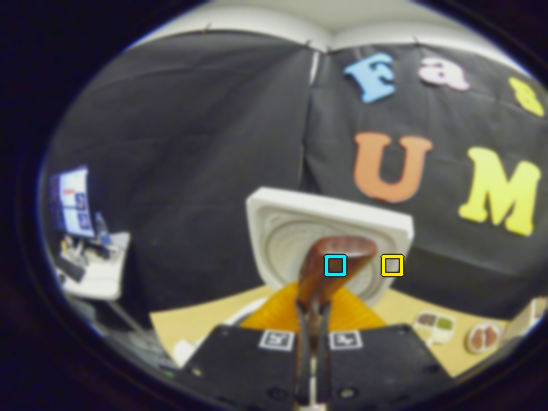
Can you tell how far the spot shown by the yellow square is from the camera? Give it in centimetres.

The spot shown by the yellow square has a depth from the camera of 16.1 centimetres.

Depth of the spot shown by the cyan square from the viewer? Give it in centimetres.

The z-distance from the camera to the spot shown by the cyan square is 7.2 centimetres.

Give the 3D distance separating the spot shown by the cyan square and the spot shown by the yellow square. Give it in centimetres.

The direct distance between the spot shown by the cyan square and the spot shown by the yellow square works out to 14.2 centimetres.

